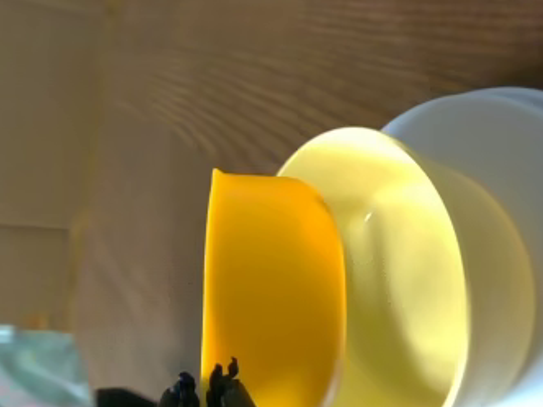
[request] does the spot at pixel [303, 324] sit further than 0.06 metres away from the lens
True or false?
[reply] true
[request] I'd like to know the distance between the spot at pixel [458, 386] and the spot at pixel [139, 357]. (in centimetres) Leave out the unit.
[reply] 52.5
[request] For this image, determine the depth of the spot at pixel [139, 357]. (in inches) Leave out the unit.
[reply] 24.1
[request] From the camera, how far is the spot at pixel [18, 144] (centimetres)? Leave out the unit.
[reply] 85.5
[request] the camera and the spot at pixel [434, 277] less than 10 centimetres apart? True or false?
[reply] false
